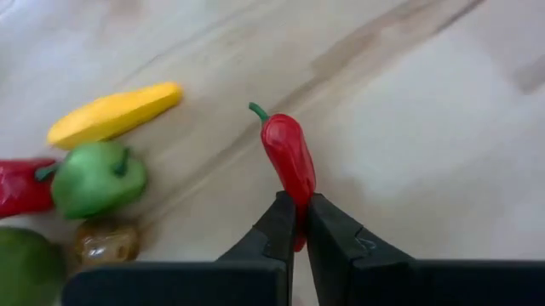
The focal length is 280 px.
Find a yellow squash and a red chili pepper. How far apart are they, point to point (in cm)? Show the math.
Yellow squash: at (112, 112), depth ≈ 11.8 cm
Red chili pepper: at (289, 156), depth ≈ 10.1 cm
Offset in the image plane ≈ 7.8 cm
Depth offset = 11.8 - 10.1 = 1.7 cm
Distance = sqrt(offset in the image plane^2 + depth offset^2) = sqrt(7.8^2 + 1.7^2) = 8.0 cm
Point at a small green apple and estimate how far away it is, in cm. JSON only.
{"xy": [95, 178], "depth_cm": 10.8}
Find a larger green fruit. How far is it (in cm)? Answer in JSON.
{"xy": [26, 272], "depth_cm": 10.7}
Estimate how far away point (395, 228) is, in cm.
11.9
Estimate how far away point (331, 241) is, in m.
0.068
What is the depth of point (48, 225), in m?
0.134
